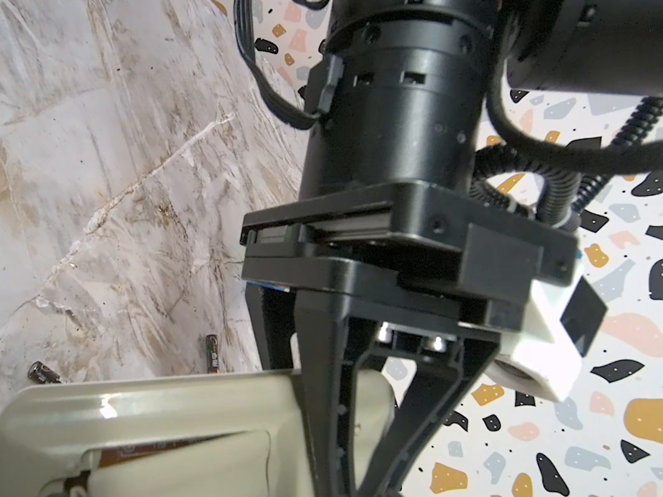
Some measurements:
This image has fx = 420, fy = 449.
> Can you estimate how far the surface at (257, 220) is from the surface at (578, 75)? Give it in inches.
4.4 inches
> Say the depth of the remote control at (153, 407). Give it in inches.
4.1 inches
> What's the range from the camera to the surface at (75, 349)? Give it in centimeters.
24.9 centimeters
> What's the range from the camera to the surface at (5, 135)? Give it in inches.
9.6 inches
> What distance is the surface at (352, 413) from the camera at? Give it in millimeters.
133 millimeters
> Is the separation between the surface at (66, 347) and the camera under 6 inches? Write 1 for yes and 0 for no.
0
